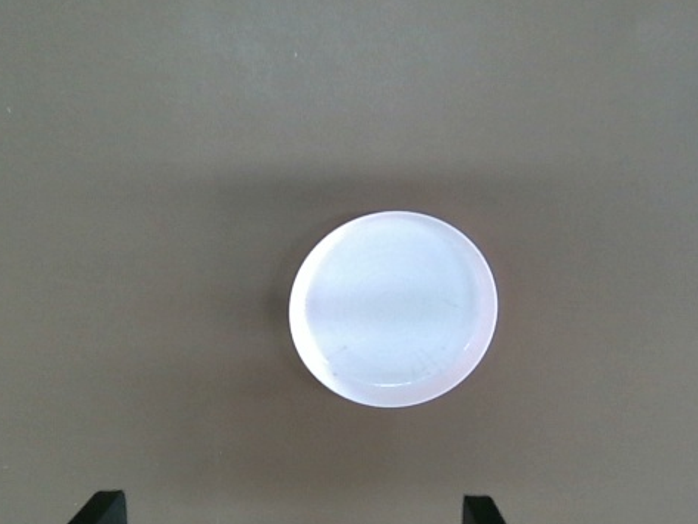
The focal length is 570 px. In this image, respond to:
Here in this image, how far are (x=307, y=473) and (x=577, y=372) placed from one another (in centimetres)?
28.5

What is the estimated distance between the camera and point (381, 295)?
52.0cm

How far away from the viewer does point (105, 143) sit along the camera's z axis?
1.576 feet

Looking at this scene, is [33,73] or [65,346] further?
[65,346]

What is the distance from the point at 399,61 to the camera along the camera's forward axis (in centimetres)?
47.1

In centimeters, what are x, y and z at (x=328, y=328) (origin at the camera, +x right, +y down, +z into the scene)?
(-1.9, 6.2, 52.6)

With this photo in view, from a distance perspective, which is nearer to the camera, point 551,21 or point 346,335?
point 551,21

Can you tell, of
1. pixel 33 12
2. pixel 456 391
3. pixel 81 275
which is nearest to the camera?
pixel 33 12

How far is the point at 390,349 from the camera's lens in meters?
0.534

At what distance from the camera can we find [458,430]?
56.0cm

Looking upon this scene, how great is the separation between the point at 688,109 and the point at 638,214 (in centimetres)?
9.2

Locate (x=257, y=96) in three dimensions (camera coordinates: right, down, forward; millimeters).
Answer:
(-75, -135, 475)

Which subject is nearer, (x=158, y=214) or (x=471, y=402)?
(x=158, y=214)

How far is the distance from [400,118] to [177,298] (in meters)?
0.252

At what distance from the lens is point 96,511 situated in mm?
129

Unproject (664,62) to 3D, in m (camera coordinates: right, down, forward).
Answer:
(0.257, -0.162, 0.479)

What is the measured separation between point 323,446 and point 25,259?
32.9 centimetres

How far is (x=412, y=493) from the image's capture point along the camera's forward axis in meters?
0.578

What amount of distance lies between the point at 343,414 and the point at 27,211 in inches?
13.39

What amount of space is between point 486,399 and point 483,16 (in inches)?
13.37

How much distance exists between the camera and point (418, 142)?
0.488 m

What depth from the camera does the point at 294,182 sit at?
1.619ft

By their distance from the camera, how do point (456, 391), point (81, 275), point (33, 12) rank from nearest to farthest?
1. point (33, 12)
2. point (81, 275)
3. point (456, 391)
